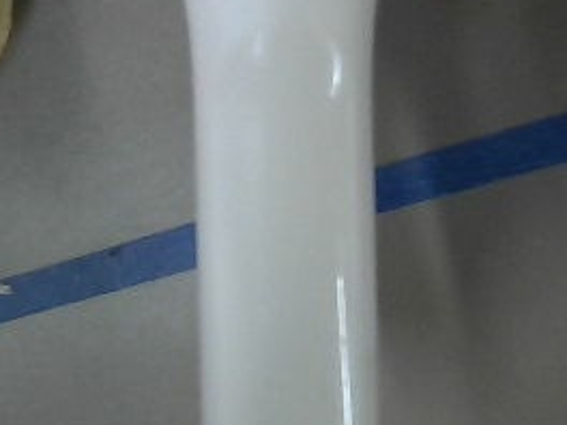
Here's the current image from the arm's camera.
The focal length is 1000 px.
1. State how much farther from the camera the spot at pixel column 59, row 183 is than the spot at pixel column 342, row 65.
That's about 0.075 m.
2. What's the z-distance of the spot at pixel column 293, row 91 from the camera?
Approximately 0.132 m.
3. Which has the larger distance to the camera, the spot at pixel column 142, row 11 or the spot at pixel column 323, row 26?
The spot at pixel column 142, row 11 is further.
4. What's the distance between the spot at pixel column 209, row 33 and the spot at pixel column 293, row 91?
Roughly 0.014 m in a straight line.
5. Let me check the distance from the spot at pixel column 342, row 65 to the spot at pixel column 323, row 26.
About 0.006 m apart.
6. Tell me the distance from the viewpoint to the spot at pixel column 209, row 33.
Roughly 0.135 m.
